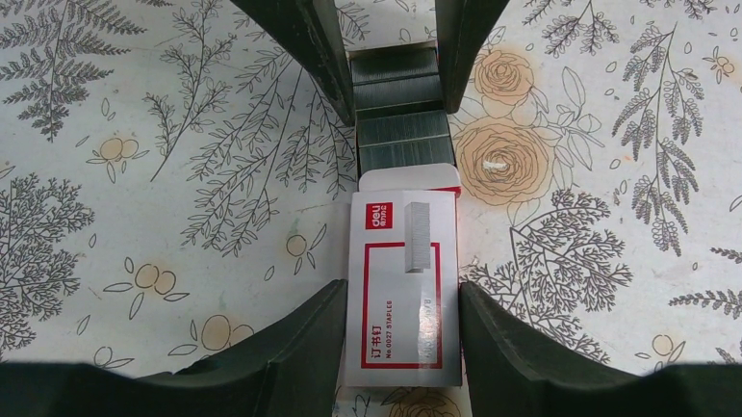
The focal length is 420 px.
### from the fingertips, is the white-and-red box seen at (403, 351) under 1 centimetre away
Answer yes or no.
No

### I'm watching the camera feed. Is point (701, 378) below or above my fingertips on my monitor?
Below

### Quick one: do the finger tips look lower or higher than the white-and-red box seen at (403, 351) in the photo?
Higher

